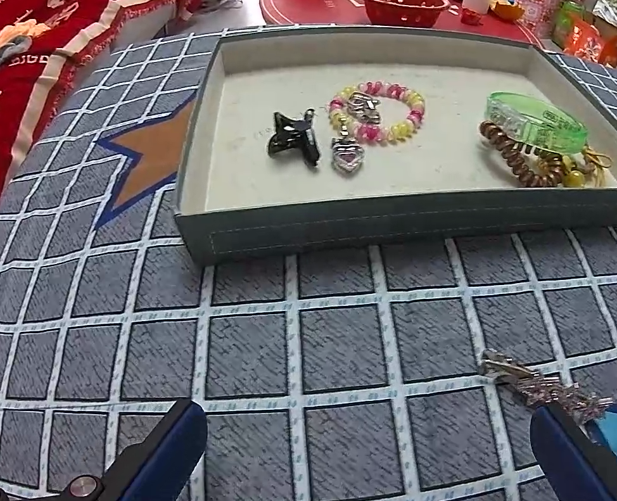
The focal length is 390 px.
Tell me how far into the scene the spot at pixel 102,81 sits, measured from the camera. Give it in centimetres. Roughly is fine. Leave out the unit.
42
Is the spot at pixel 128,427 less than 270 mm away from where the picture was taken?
yes
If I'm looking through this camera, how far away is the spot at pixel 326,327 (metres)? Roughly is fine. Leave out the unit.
0.22
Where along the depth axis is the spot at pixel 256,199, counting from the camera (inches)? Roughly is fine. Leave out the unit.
11
